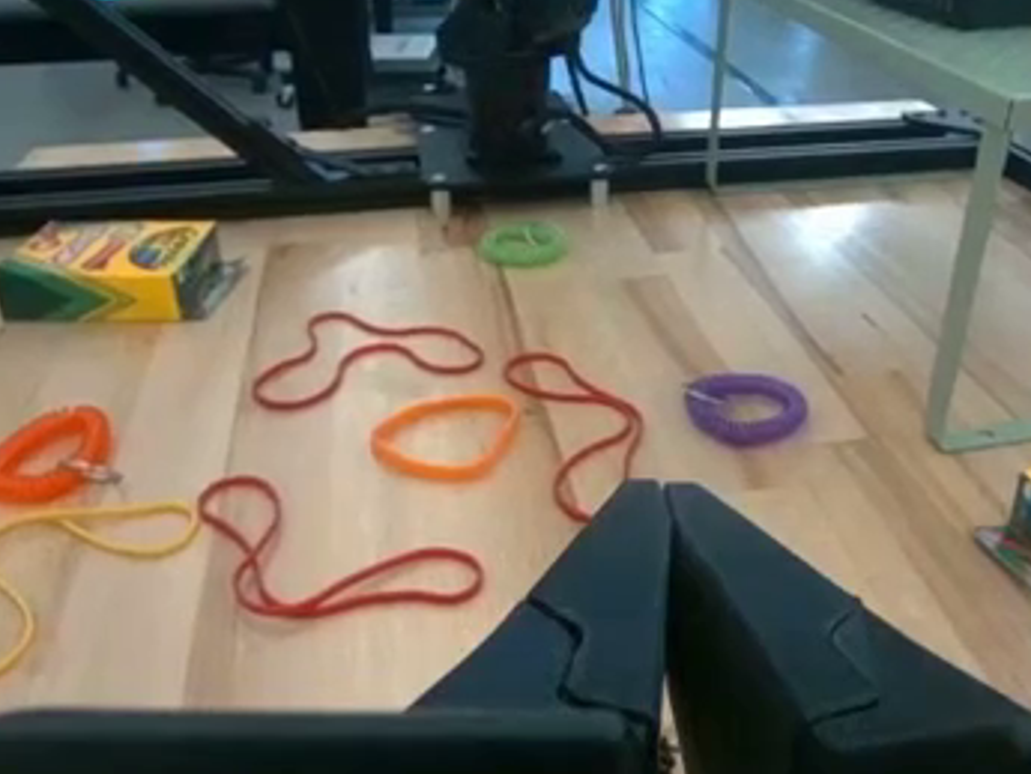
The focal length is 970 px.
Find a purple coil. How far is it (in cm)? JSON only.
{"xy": [715, 389], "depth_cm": 45.1}
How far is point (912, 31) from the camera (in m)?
0.437
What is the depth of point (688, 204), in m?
0.662
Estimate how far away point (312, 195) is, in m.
0.638
